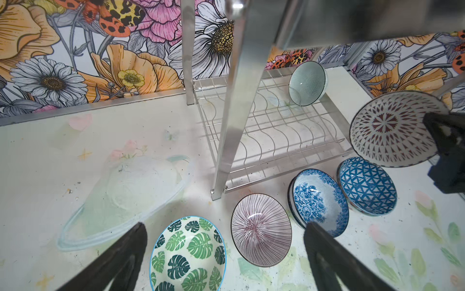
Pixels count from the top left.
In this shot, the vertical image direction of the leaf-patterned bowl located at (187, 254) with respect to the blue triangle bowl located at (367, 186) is down.
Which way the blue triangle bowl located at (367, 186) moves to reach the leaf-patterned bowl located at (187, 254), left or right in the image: left.
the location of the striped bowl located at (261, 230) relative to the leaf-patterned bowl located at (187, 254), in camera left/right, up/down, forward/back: 5.8 inches right, 1.0 inches up and 1.1 inches forward
